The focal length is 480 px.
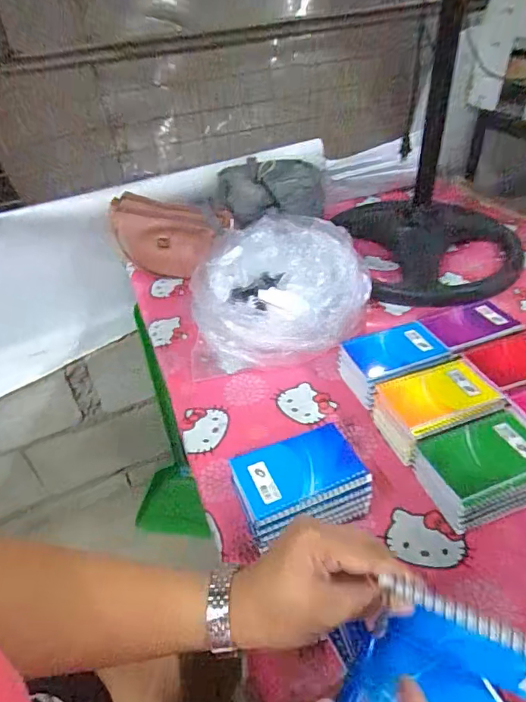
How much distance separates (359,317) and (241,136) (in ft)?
1.72

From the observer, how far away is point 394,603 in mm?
297

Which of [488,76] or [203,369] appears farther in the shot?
[488,76]

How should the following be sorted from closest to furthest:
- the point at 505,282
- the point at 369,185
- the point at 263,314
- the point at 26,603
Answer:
the point at 26,603
the point at 263,314
the point at 505,282
the point at 369,185

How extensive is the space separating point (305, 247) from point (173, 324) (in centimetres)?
26.4

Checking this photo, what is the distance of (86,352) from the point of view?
43.57 inches

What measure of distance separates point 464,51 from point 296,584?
123.5cm

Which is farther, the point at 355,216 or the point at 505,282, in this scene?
the point at 355,216

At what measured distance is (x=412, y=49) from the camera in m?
0.98

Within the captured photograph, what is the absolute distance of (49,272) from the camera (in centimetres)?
98.9

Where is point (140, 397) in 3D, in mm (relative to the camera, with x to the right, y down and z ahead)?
(-310, 118, 1210)

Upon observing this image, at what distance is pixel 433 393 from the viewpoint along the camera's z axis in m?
0.60

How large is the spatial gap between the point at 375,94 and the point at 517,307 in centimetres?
60.1

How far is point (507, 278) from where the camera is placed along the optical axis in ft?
2.79

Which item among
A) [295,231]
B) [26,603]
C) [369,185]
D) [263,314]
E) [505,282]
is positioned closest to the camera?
[26,603]

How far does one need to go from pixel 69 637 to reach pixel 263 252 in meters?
0.60

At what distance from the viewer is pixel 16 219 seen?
2.932ft

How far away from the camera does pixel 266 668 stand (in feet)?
1.43

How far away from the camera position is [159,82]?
953 millimetres

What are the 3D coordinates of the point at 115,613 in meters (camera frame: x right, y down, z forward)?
(-0.097, 0.172, 0.314)

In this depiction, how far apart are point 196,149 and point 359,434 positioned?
75.5 centimetres

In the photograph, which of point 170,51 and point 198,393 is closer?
point 198,393

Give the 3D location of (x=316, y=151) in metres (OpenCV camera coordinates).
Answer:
(0.113, -0.422, 1.009)
